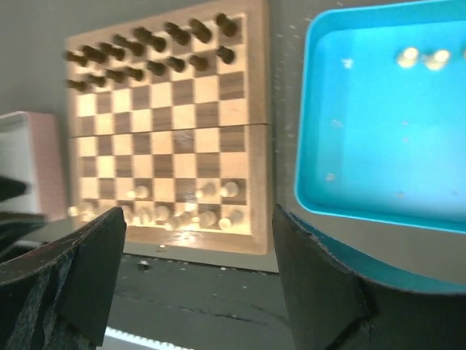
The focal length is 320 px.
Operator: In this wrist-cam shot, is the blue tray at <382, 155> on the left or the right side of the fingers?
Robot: Right
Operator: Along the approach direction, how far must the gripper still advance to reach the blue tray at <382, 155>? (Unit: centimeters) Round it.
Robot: 13 cm
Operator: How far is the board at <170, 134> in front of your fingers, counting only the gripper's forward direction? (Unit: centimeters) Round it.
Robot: 20 cm
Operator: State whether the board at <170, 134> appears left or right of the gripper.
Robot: Left
